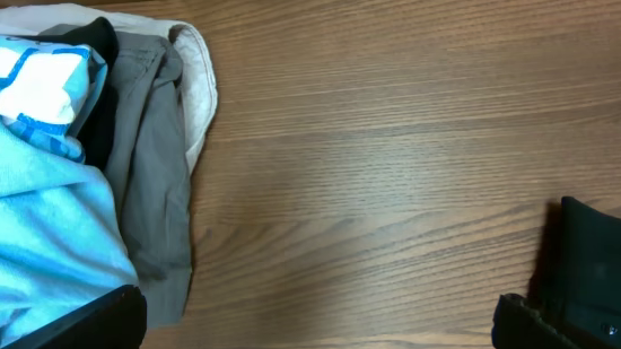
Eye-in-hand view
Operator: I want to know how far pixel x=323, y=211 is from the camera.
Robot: 380mm
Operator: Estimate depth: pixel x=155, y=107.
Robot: 307mm
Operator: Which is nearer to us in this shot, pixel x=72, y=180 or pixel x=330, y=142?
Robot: pixel x=72, y=180
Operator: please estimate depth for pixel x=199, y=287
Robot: 376mm
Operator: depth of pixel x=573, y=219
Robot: 335mm
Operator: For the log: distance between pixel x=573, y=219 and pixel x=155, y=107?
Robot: 389mm
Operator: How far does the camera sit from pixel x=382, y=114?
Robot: 388mm
